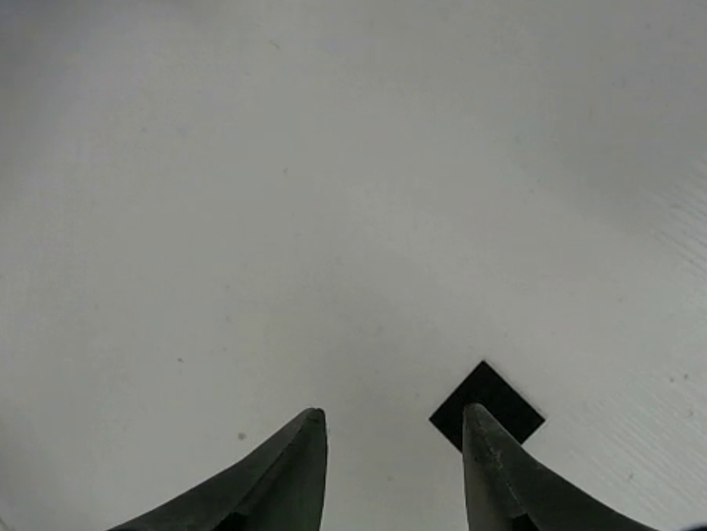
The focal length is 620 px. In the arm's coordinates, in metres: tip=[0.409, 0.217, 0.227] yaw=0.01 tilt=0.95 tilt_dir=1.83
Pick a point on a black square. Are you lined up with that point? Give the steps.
Black square: pixel (483, 388)
Where the gripper would land if it went straight down: (528, 388)
Error right in the picture ≈ -0.025 m
Error up in the picture ≈ 0.000 m
Picture right, in the arm's axes = (cos(yaw), sin(yaw)) = (cos(0.01), sin(0.01)) = (1.000, 0.010)
Picture up, in the arm's axes = (-sin(yaw), cos(yaw)) = (-0.010, 1.000)
Move = error right × picture right + error up × picture up = -0.025 × (1.000, 0.010) + 0.000 × (-0.010, 1.000) = (-0.025, 0.000) m
Target = tip + move = (0.409, 0.217) + (-0.025, 0.000) = (0.384, 0.217) m
Length of the move = √((-0.025)² + 0.000²) = 0.025 m
Lined up (within 0.02 m)? 0.025 ≥ 0.02, so no
